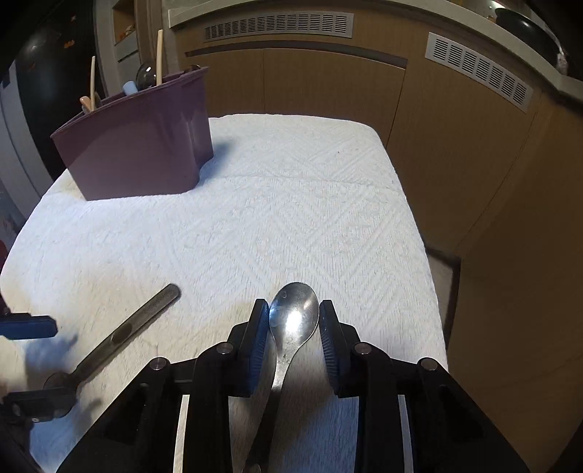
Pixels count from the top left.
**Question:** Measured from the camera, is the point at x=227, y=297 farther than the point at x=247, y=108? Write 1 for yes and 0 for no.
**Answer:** 0

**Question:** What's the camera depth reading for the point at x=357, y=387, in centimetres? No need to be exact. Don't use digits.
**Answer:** Seven centimetres.

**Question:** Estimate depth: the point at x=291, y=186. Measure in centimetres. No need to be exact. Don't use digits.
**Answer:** Twenty centimetres.

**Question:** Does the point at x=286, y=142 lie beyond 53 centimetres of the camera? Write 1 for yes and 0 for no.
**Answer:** 0

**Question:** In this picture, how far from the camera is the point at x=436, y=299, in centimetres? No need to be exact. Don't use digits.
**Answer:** Thirteen centimetres.

